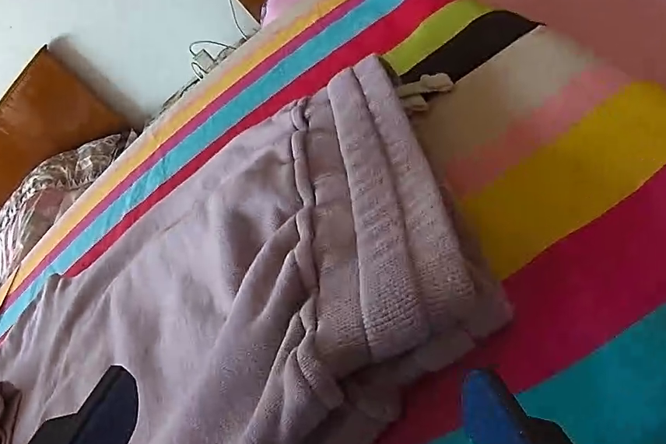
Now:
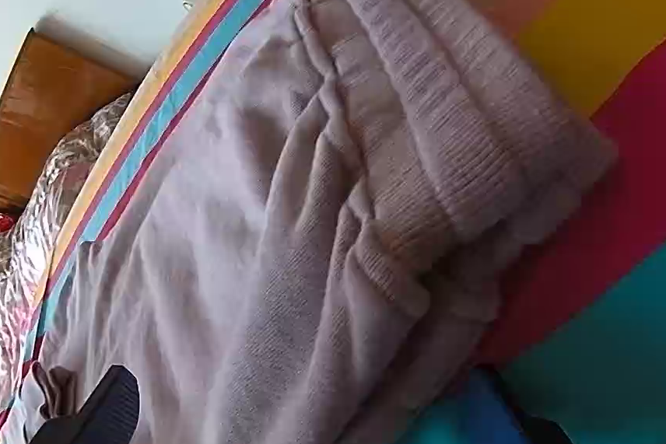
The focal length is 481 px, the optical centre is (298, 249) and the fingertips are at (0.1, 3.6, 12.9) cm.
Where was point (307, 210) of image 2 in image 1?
[266, 311]
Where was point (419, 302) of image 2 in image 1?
[335, 399]
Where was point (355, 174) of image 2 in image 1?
[309, 292]
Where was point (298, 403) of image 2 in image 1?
out of view
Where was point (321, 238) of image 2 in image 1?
[273, 335]
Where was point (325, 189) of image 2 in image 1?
[283, 298]
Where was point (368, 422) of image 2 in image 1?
out of view
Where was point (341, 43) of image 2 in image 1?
[323, 176]
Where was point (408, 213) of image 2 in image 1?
[340, 332]
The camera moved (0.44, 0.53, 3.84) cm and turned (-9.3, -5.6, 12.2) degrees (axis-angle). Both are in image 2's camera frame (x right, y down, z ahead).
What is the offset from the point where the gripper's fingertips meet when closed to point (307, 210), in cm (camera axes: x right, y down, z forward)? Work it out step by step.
Match in image 1: (266, 311)
Lens distortion: small
Without the rotation = (266, 311) rotated by (9.3, 5.6, -12.2) degrees = (318, 233)
Disparity in y = 233 - 210 = 23 px
Pixels from centre = 233 - 249 = -16 px
Depth = (focal length · move down - pixels from centre · move ahead) / disparity = (481 · 0.53 - (-16) · 3.84) / 23 = (254.93 - (-61.44)) / 23 = 316.37 / 23 = 13.8 cm
Right of the camera = (x - centre x) · depth / focal length = (307 - 298) · 13.8 / 481 = 0.3 cm
Down from the camera = (y - centre y) · depth / focal length = (210 - 249) · 13.8 / 481 = -1.1 cm
From the fingertips = (right, down, depth) - fingertips = (0.3, -1.1, 13.8) - (0.1, 3.6, 12.9) = (0.2, -4.7, 0.9) cm
Between the fingers? no
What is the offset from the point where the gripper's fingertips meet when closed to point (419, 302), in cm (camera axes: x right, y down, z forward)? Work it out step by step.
Match in image 1: (335, 399)
Lens distortion: small
Without the rotation = (335, 399) rotated by (9.3, 5.6, -12.2) degrees = (403, 303)
Disparity in x = 403 - 419 = -16 px
Pixels from centre = 403 - 298 = 105 px
Depth = (focal length · move right - pixels from centre · move ahead) / disparity = (481 · 0.44 - 105 · 3.84) / (-16) = (211.64 - 403.2) / (-16) = -191.56 / (-16) = 12.0 cm
Right of the camera = (x - centre x) · depth / focal length = (419 - 298) · 12.0 / 481 = 3.0 cm
Down from the camera = (y - centre y) · depth / focal length = (302 - 249) · 12.0 / 481 = 1.3 cm
From the fingertips = (right, down, depth) - fingertips = (3.0, 1.3, 12.0) - (0.1, 3.6, 12.9) = (2.9, -2.3, -0.9) cm
Between the fingers? no
